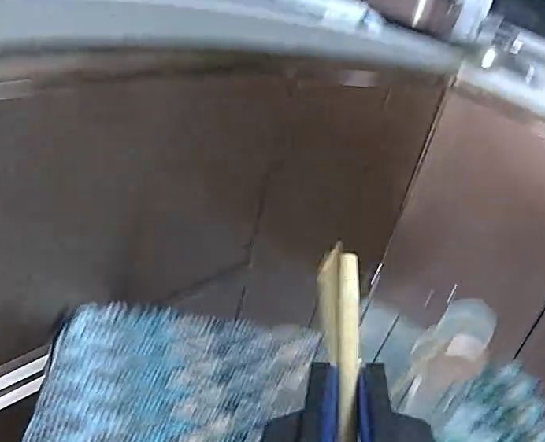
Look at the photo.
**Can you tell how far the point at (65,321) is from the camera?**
Approximately 19.9 in.

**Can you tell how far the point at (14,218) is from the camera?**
Approximately 15.7 in.

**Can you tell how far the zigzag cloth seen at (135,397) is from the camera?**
Approximately 17.1 in.

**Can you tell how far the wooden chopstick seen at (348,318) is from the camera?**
Approximately 4.7 in.

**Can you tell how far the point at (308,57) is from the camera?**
Approximately 24.4 in.

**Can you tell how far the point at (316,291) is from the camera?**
Approximately 40.9 in.

